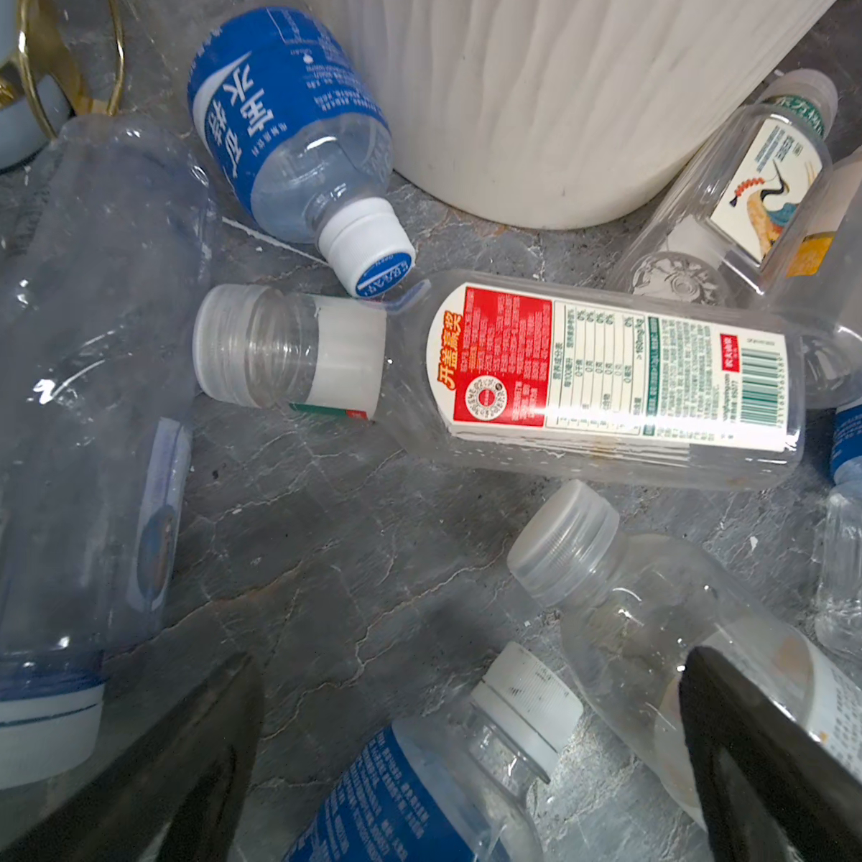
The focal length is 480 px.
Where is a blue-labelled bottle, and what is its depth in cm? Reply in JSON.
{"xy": [291, 127], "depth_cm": 16.1}
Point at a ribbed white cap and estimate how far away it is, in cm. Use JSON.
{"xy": [530, 705], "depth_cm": 14.1}
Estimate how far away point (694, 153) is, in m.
0.227
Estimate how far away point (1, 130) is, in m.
0.178
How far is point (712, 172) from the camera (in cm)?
20.4
